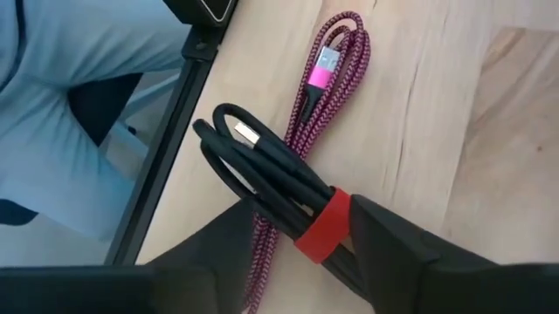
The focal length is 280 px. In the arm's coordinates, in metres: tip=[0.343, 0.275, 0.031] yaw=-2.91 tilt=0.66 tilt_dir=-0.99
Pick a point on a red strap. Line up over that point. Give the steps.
Red strap: at (327, 232)
Spot straight below the gripper: (306, 207)
Gap right in the image ≈ 0.008 m
Gap up in the image ≈ -0.010 m
Image right, in the arm's axes = (cos(yaw), sin(yaw)) = (cos(-2.91), sin(-2.91)) = (-0.973, -0.230)
Image up, in the arm's axes = (-sin(yaw), cos(yaw)) = (0.230, -0.973)
Move = gap right · image right + gap up · image up = 0.008 · (-0.973, -0.230) + (-0.010) · (0.230, -0.973) = (-0.010, 0.008) m
Target = tip + move = (0.343, 0.275) + (-0.010, 0.008) = (0.333, 0.283) m
Distance to move = √((-0.010)² + 0.008²) = 0.013 m
Already lined up (within 0.02 m)? 0.013 < 0.02, so yes
